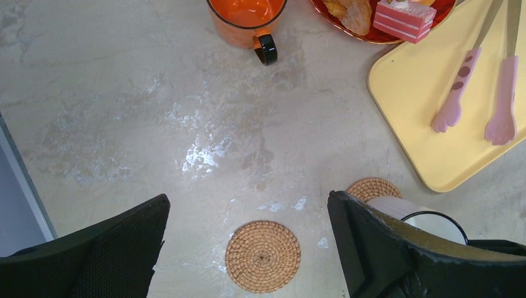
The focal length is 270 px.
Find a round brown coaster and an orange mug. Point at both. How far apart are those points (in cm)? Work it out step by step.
Round brown coaster: at (263, 254), depth ≈ 37.9 cm
Orange mug: at (245, 18), depth ≈ 35.0 cm
Difference across the image ≈ 32.2 cm
Depth difference = 37.9 − 35.0 = 2.9 cm
Total distance = √(difference across the image² + depth difference²) = √(32.2² + 2.9²) = 32.3 cm
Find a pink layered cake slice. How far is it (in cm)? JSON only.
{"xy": [404, 18], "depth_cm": 32.0}
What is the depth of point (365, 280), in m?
0.099
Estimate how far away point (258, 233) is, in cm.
37.5
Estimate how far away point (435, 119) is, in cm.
37.7
